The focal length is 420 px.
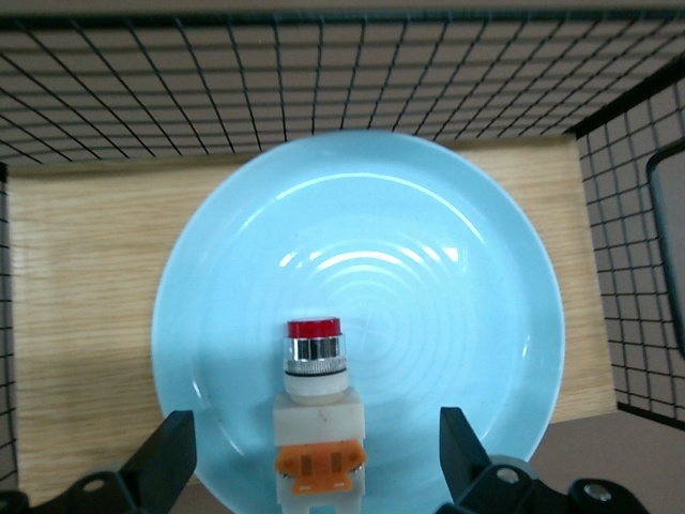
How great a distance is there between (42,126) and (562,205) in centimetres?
24.8

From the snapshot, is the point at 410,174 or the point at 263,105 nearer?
the point at 263,105

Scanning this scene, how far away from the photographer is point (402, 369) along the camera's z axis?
201mm

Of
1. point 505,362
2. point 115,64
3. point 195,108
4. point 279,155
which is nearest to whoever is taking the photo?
point 115,64

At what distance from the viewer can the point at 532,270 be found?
20.7 cm

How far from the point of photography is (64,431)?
18.2 centimetres

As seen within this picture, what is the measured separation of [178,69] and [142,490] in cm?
12.8

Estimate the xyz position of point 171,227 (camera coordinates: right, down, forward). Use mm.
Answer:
(-83, -16, 196)

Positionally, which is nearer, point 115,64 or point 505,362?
point 115,64

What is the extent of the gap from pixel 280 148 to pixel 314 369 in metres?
0.098

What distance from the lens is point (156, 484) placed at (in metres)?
0.119

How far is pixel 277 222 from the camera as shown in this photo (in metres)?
0.195

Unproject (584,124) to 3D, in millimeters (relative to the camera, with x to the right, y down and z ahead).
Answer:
(127, -73, 219)

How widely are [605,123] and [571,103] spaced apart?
0.032 m

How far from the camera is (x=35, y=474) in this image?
0.178 meters

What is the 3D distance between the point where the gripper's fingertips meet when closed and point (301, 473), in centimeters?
2.4

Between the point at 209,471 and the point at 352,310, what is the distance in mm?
94

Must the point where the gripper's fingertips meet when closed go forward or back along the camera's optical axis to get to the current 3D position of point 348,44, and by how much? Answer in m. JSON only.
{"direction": "back", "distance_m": 0.031}

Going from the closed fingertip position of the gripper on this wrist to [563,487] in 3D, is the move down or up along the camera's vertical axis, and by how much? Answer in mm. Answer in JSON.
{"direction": "down", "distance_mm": 143}

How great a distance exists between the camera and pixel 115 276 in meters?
0.191

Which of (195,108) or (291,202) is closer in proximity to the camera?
(195,108)

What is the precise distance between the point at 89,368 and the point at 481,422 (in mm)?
186

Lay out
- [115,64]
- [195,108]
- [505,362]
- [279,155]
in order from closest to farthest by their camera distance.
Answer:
[115,64]
[195,108]
[279,155]
[505,362]

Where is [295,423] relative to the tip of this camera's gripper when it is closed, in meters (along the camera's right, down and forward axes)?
(-0.010, 0.004, 0.005)

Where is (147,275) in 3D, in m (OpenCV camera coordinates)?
(-0.093, 0.007, 0.193)

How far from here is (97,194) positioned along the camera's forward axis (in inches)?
7.59

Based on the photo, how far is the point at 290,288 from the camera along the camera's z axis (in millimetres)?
195
